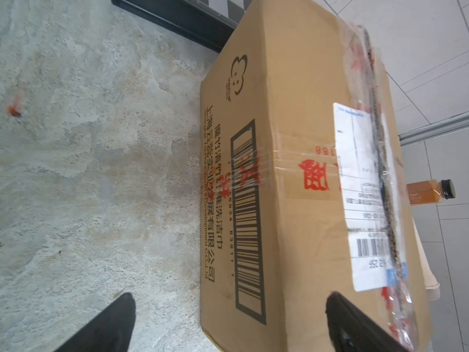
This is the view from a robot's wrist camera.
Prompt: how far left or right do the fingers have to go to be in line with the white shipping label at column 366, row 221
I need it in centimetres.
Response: right 10.3 cm

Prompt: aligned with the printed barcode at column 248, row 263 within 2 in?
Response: yes

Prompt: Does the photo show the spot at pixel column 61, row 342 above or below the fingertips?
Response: below

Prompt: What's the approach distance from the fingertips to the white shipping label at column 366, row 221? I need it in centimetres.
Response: approximately 5.8 cm

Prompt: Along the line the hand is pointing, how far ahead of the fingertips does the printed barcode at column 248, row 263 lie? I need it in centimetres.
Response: approximately 3.8 cm

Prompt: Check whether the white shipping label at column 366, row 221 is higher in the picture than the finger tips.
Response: yes

